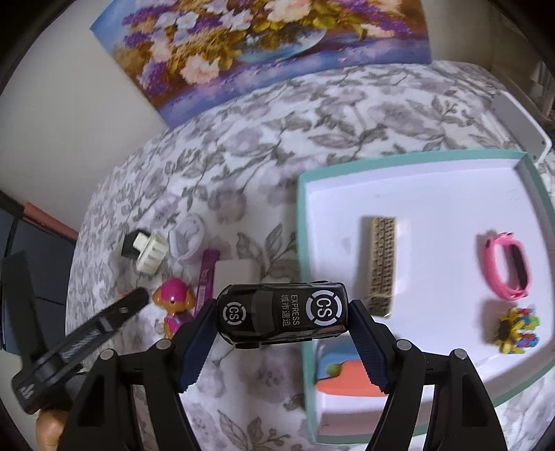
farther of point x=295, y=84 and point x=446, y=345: point x=295, y=84
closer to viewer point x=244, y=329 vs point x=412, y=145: point x=244, y=329
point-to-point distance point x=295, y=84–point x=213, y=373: 44 centimeters
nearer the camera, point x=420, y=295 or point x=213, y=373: point x=420, y=295
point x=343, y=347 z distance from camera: 14 centimeters
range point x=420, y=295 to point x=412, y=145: 16 centimeters
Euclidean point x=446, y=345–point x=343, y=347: 9 centimeters
